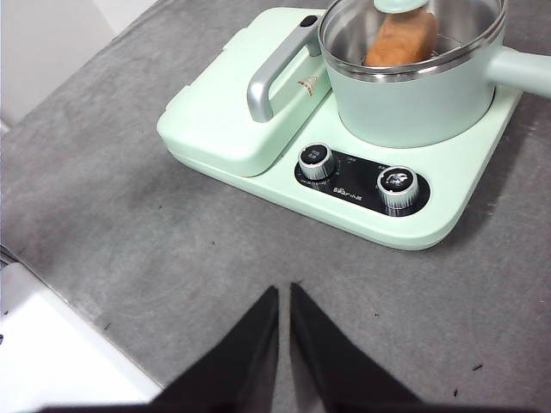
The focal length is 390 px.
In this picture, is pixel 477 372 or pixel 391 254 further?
pixel 391 254

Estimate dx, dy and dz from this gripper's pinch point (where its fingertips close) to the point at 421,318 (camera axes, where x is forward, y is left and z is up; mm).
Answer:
(207, -117, -67)

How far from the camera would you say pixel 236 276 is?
0.411 meters

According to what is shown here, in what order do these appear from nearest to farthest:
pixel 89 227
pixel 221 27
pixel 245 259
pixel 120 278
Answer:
pixel 245 259 → pixel 120 278 → pixel 89 227 → pixel 221 27

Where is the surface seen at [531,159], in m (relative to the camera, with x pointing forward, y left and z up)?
(0.385, -0.246, 0.045)

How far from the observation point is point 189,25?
80.6 cm

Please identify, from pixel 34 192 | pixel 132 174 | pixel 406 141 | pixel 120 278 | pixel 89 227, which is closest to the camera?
pixel 406 141

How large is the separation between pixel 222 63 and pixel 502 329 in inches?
16.65

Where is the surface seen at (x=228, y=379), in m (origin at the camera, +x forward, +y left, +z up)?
(0.073, 0.010, -0.032)

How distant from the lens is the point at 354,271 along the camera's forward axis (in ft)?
1.224

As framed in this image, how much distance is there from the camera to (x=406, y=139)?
0.362 m

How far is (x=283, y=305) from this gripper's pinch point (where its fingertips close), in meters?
0.260

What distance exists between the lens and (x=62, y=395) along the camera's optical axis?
15.47 inches

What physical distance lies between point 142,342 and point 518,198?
39.5 centimetres

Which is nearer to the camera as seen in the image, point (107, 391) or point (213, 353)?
point (213, 353)

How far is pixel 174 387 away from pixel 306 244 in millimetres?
340

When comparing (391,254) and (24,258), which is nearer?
(391,254)

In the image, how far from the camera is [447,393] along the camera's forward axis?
0.959 ft

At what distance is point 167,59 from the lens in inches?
29.39

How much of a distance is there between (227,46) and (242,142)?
20.3 centimetres

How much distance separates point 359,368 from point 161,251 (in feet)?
1.382

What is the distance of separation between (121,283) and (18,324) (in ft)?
0.461

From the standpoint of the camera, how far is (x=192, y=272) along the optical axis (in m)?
0.433

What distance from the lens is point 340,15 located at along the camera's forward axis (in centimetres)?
37.3

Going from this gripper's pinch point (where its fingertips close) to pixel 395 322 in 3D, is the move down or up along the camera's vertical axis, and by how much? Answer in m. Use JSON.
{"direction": "down", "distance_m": 0.071}

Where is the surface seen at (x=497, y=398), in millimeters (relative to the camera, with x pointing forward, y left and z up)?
(281, -155, -140)

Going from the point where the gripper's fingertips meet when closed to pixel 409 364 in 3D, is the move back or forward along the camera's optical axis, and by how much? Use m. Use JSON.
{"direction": "forward", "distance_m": 0.189}
